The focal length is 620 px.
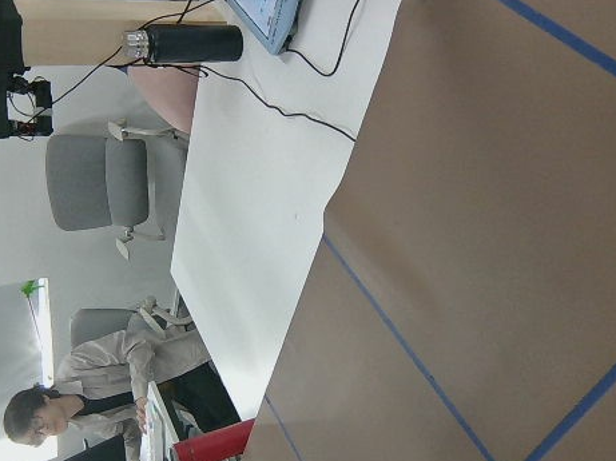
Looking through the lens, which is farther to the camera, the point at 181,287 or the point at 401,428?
the point at 181,287

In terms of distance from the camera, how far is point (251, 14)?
3.702ft

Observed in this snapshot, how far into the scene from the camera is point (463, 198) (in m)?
0.649

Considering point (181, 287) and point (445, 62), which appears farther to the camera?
point (181, 287)

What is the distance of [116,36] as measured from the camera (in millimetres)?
1184

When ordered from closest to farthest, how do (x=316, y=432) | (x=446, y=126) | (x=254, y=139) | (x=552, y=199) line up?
(x=552, y=199), (x=446, y=126), (x=316, y=432), (x=254, y=139)

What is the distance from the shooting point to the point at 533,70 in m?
0.554

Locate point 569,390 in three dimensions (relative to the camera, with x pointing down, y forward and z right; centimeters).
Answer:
(14.7, 57.0, 23.9)

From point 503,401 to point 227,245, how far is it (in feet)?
2.962

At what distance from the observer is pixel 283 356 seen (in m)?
1.050

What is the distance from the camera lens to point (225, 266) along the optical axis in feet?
4.816

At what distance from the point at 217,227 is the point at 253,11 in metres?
0.544

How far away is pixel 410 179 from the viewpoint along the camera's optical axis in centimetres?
71.0

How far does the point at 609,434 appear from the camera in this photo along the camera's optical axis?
0.540m

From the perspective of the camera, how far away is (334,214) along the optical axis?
84.9 centimetres

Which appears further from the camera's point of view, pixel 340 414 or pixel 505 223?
pixel 340 414

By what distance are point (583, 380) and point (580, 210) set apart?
0.152m

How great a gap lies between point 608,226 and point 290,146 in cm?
69.7

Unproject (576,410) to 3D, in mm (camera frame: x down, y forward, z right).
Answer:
(164, 565, 243)

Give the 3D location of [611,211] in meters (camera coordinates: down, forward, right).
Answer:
(-0.015, 0.512, 0.247)

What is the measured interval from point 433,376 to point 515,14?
402mm

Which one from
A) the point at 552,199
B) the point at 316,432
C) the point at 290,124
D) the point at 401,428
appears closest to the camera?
the point at 552,199

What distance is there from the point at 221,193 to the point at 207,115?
18.3 cm
